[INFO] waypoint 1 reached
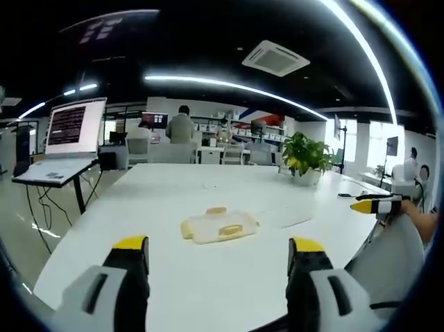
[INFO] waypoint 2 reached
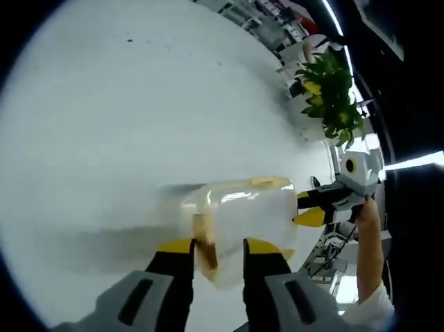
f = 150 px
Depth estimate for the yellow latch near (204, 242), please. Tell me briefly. It's roughly 0.11m from the lens.
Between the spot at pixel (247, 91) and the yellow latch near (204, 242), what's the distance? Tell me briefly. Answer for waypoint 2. Approximately 0.35m.
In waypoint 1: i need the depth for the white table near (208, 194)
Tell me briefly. Its depth is about 0.59m.
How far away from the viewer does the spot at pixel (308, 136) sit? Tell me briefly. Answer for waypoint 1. The depth is 5.86m.
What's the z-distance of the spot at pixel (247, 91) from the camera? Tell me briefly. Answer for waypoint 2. About 0.33m from the camera.
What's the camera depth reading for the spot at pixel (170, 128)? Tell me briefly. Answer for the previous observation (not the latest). About 2.56m.
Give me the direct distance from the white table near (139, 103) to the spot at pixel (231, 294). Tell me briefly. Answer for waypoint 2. About 0.33m apart.
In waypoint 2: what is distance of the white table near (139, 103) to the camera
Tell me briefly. Around 0.16m.
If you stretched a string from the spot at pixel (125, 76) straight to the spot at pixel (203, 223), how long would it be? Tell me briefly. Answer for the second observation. I'd say 0.22m.
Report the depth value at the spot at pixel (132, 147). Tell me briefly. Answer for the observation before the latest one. I'd say 2.11m.
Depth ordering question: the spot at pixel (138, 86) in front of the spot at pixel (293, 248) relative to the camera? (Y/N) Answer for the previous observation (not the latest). N
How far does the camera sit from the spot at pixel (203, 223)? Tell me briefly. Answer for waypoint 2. The spot at pixel (203, 223) sits about 0.11m away.
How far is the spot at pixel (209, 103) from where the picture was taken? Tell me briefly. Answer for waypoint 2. 0.24m from the camera.
